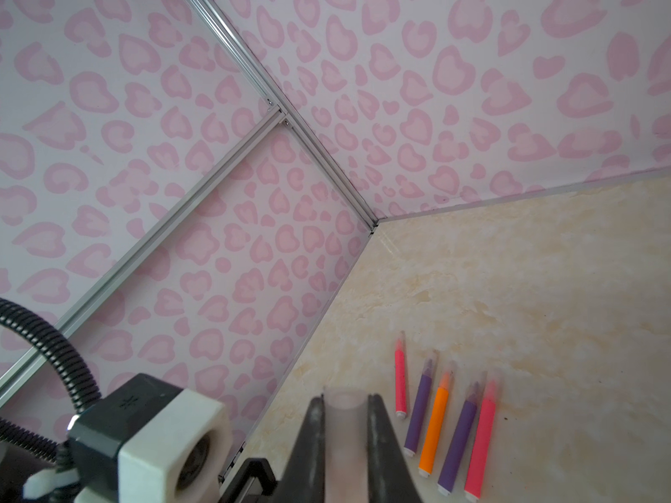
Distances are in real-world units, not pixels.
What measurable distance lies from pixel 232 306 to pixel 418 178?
53.1 cm

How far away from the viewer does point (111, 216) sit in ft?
1.84

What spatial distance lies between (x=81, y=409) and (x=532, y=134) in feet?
2.01

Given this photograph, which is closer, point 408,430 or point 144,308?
point 408,430

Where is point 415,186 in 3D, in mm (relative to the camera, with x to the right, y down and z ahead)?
(200, -152, 698)

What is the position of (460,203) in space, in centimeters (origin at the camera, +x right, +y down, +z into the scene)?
(29.5, -10.5, 65.5)

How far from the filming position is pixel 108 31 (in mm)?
559

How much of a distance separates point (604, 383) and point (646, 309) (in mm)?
92

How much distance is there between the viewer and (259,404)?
0.71 metres

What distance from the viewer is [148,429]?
0.10 metres

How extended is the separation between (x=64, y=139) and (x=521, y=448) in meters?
0.82

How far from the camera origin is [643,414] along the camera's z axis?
250 mm

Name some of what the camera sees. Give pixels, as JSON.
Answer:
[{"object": "clear pen cap", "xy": [346, 435]}]

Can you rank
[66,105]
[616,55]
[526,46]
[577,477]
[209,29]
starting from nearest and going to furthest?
[577,477] → [616,55] → [526,46] → [66,105] → [209,29]

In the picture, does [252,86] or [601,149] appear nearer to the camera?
[601,149]

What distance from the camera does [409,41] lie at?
0.47 meters

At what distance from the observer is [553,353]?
0.33 m

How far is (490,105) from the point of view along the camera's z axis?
0.47 metres
